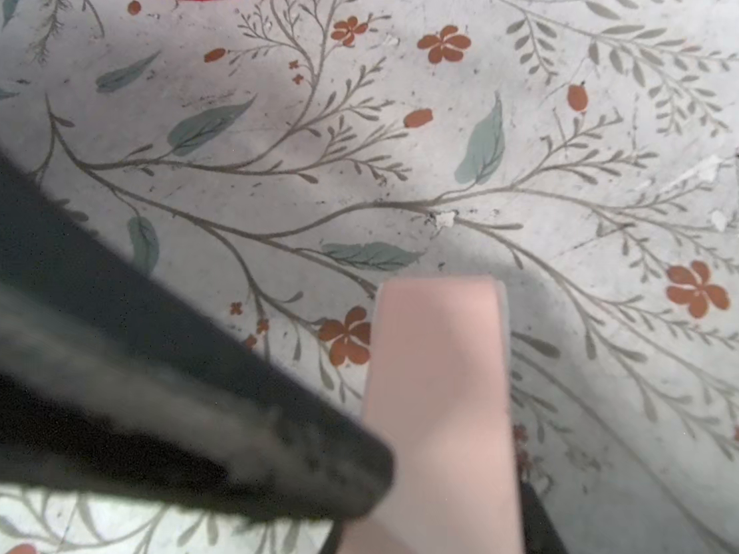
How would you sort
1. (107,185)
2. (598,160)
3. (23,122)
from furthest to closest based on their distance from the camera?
(23,122), (107,185), (598,160)

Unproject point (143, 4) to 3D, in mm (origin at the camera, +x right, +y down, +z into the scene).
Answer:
(-88, -103, 193)

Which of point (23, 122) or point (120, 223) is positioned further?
point (23, 122)

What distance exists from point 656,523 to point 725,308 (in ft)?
0.16

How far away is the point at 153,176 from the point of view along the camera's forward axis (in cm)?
15.8

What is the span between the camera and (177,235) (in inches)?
5.81

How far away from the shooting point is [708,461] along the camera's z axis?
3.43 inches

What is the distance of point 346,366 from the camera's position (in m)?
0.12

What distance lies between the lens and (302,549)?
0.351ft

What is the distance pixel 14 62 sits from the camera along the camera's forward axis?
199 millimetres

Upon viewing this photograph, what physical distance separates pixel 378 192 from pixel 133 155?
0.09 metres

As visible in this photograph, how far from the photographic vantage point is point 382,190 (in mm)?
133

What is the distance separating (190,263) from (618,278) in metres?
0.12

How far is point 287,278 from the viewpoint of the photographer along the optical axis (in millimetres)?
132

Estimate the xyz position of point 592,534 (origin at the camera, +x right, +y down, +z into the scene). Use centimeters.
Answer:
(4.7, 5.1, 9.0)

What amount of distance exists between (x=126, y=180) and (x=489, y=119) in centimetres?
11.9

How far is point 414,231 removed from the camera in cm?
12.6

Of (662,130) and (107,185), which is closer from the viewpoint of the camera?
(662,130)

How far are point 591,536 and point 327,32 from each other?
0.534 ft

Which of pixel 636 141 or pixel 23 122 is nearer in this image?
pixel 636 141

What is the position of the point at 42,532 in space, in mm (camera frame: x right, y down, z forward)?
(-77, 58, 127)

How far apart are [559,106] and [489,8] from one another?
4.6 cm

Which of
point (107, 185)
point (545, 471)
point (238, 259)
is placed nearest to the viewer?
point (545, 471)
